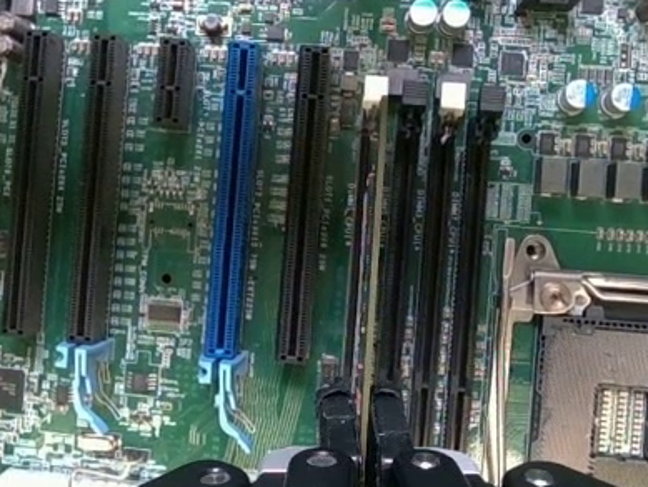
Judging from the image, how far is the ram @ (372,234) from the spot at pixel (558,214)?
around 5.5 centimeters

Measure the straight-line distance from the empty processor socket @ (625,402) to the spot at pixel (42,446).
around 17.2 centimeters

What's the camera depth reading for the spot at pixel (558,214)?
around 19.1 centimeters

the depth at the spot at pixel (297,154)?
around 18.7 centimeters

